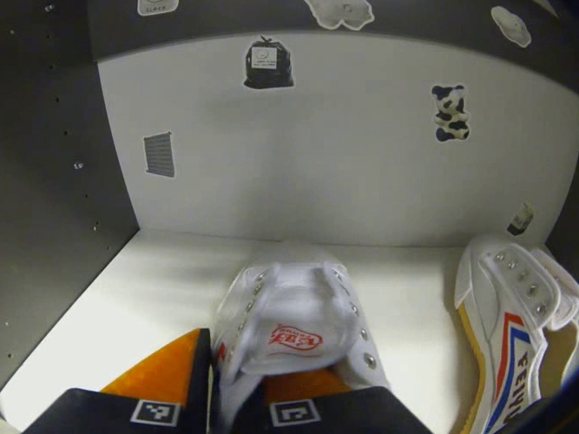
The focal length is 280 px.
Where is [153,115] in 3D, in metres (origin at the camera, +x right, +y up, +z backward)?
(-0.105, 0.093, -0.187)

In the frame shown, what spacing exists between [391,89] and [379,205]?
10.5cm

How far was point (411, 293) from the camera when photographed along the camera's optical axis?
8.46 inches

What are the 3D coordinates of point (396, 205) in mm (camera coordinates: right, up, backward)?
(92, 10, -226)

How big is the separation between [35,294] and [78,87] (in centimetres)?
18.7

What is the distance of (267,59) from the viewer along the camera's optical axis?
0.525 ft

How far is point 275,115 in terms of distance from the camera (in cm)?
18.6

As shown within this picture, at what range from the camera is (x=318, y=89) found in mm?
172

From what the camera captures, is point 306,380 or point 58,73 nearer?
point 306,380

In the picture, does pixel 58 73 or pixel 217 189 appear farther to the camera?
pixel 217 189

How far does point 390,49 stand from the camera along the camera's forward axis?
5.86 inches

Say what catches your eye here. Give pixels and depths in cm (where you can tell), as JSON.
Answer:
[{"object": "white shelf floor", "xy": [158, 293], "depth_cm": 20.4}, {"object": "white canvas shoe", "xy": [298, 320]}]

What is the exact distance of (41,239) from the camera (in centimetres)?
13.4

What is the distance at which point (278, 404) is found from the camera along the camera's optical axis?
67 millimetres

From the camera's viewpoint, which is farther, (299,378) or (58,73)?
(58,73)

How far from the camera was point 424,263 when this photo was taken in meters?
0.246

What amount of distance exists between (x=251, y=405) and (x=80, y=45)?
279 mm

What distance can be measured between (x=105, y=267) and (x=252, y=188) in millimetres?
162
